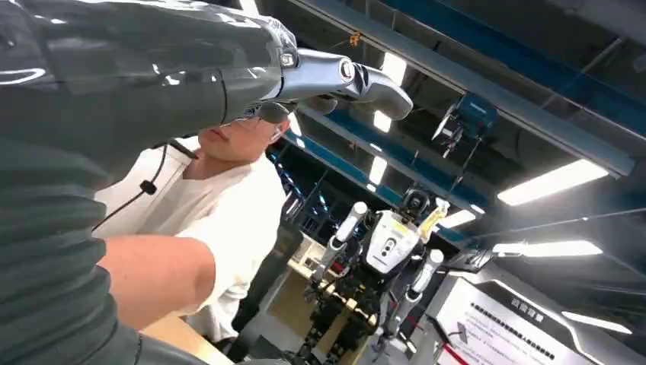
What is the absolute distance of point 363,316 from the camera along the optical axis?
6.765 ft

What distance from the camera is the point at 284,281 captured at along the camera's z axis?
2.789m

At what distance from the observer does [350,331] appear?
207.1cm

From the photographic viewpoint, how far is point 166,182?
63.1 cm

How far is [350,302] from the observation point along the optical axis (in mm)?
2088

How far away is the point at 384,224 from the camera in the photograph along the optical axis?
2018 mm

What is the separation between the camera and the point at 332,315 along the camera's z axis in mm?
2110

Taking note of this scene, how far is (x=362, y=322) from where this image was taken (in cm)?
206.0
